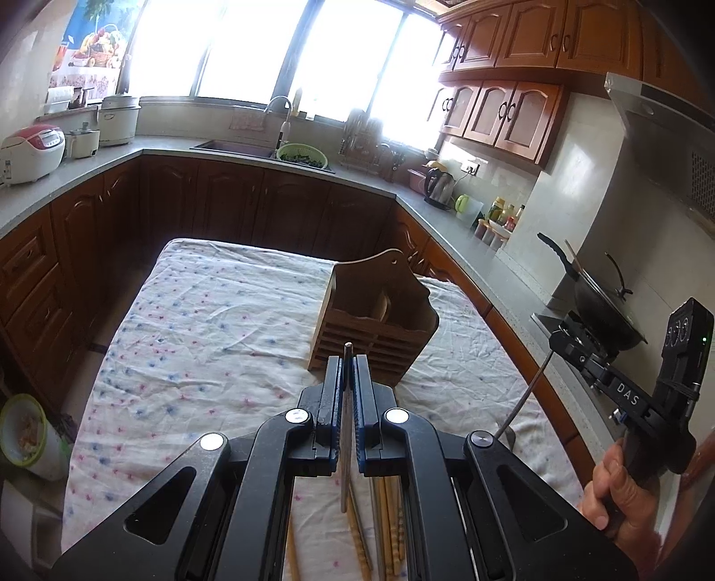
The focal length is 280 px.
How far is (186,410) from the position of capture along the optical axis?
267 mm

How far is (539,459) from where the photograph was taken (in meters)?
0.33

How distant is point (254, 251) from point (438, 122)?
166.3 cm

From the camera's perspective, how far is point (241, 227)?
1.40 m

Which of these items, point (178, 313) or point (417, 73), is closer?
point (178, 313)

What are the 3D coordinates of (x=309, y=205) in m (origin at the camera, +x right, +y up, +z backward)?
(-0.185, 0.463, -1.397)

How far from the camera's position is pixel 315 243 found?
153.7cm

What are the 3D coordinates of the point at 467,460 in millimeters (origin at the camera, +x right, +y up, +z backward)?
(33, -44, -58)

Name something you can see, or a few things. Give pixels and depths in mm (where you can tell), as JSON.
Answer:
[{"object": "table", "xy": [201, 321], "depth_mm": 388}, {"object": "grey counter", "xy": [492, 267], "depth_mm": 926}, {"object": "stove", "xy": [548, 322], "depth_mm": 659}, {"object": "wooden utensil holder", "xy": [376, 323], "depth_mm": 338}, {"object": "bin", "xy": [27, 438]}, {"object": "metal chopstick", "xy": [345, 447]}]

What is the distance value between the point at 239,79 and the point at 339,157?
1.00 m

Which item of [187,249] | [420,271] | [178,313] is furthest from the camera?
[420,271]

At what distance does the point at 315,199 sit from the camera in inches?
54.56

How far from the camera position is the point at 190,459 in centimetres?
5.2

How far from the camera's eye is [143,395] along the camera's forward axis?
0.837 feet

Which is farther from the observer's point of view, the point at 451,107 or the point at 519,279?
the point at 451,107

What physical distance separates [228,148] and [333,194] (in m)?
0.76

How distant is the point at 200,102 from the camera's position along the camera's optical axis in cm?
140.6

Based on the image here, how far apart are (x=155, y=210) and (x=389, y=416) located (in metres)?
1.64
